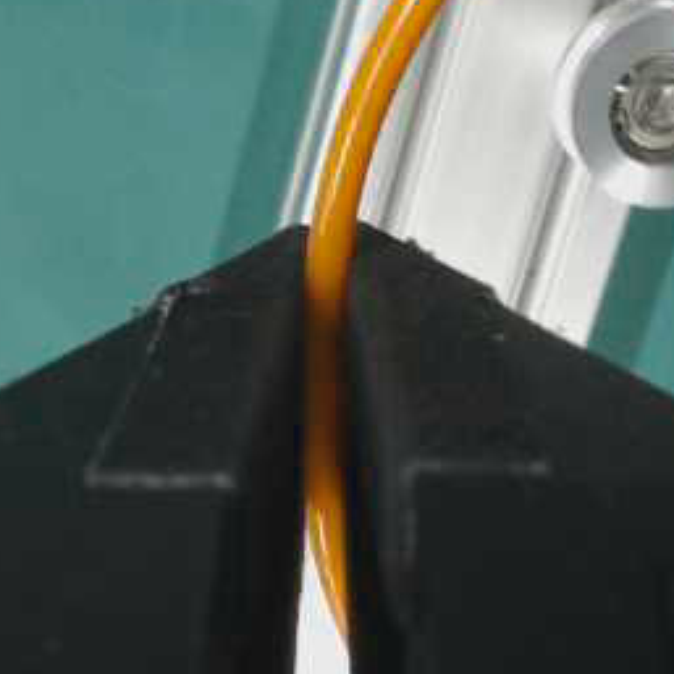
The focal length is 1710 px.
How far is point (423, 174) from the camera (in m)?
0.31
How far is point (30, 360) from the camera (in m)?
0.34
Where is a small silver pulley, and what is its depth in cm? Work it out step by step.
Position in the image: (659, 108)
Edges: (660, 1), (660, 205)
Span in pixels = 205 - 1 = 204 px
True span ≈ 3.3 cm
Depth = focal length × true span / span in pixels = 1710 × 3.3 / 204 = 27.7 cm
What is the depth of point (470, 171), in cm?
30.8
